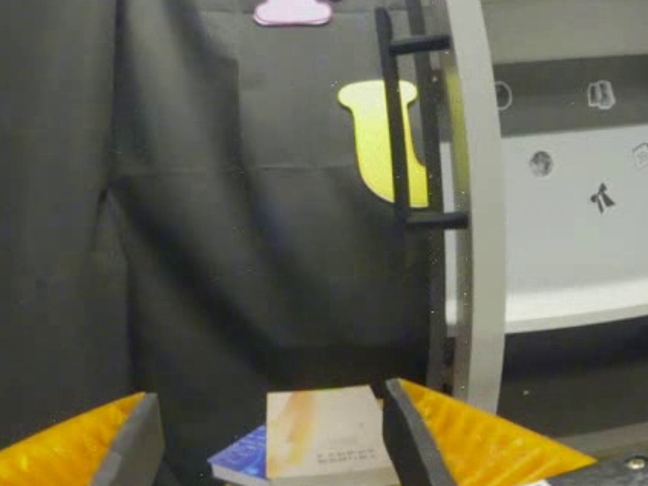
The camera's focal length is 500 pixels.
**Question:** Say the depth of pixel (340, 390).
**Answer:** Maybe 34.1 in.

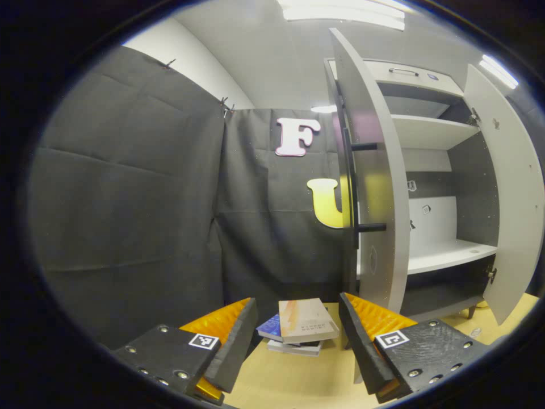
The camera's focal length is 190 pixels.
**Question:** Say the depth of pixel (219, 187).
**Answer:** Maybe 39.9 in.

